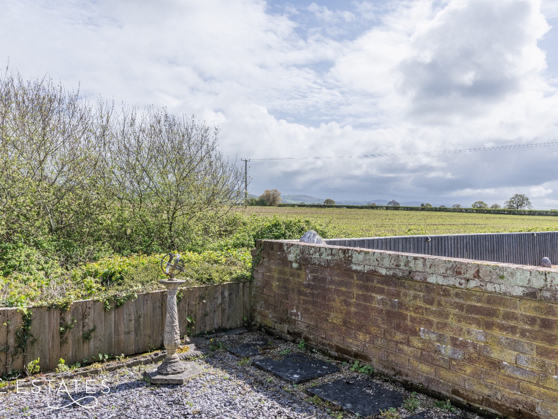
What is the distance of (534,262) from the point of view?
14.8 m

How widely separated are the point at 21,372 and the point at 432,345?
502 cm

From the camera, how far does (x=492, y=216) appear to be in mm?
53989

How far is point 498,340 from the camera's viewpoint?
12.7ft

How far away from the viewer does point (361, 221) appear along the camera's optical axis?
34694 millimetres

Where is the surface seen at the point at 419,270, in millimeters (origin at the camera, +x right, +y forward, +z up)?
(1625, 4526, -702)

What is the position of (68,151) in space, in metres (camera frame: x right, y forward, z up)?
(-6.14, 11.53, 1.70)

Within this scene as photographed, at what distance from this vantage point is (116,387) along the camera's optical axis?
4.77 meters

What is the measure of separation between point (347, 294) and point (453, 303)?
4.96ft

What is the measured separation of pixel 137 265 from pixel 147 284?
1149 mm

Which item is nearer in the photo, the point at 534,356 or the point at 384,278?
the point at 534,356

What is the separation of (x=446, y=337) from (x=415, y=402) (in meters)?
0.78

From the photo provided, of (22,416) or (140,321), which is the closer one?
(22,416)

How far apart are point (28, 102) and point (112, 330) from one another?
9.03 metres

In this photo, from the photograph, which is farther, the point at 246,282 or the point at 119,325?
the point at 246,282

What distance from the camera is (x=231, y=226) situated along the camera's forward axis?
47.3 ft

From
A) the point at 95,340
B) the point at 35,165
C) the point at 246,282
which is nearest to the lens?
the point at 95,340

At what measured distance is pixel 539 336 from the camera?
3.60m

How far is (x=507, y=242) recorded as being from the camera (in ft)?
45.0

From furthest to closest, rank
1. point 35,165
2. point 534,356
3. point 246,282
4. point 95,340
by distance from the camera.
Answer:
point 35,165, point 246,282, point 95,340, point 534,356

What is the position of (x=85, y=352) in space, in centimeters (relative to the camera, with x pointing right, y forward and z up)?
(-266, 541, -195)

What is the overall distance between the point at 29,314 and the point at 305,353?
12.3ft

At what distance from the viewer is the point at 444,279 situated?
430 centimetres
